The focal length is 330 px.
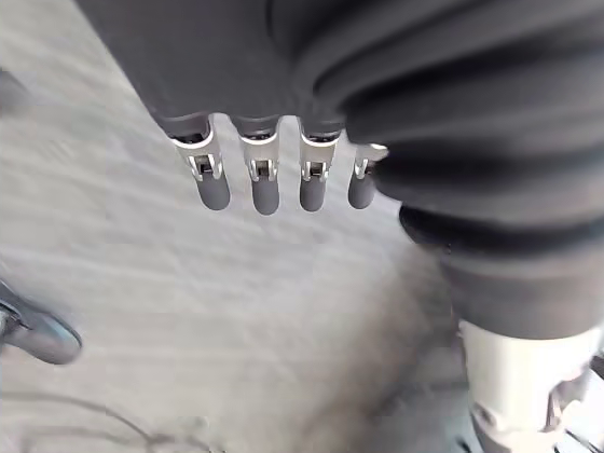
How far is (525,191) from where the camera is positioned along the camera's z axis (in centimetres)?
5.8

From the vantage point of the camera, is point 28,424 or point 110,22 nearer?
point 110,22

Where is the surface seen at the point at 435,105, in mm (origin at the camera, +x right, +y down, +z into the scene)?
(24, -22, 59)

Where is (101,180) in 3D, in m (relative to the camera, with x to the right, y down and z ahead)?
(-0.356, -0.081, 0.611)

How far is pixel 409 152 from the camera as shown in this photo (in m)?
0.076

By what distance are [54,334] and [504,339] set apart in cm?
72.8

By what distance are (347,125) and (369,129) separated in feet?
0.033

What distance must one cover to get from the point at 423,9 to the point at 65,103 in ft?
2.224

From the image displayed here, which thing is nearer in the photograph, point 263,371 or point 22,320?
point 22,320

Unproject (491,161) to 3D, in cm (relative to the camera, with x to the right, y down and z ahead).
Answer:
(3.6, -1.2, 6.1)

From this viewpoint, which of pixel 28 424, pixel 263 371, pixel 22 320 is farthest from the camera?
pixel 263 371

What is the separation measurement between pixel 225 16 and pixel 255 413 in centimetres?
107.1

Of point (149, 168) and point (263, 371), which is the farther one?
point (263, 371)

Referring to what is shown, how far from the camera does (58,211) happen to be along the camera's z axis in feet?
1.961

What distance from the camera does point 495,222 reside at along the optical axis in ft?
0.225

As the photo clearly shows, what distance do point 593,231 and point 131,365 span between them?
0.853 metres

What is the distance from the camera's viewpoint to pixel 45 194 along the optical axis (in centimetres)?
58.6

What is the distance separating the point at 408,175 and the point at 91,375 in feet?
2.754

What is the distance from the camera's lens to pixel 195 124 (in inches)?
4.03

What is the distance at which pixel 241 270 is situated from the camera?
2.588 ft

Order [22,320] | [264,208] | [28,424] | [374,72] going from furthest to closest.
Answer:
1. [28,424]
2. [22,320]
3. [264,208]
4. [374,72]

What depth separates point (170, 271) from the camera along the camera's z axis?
0.711 m

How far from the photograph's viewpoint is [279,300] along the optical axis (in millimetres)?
869
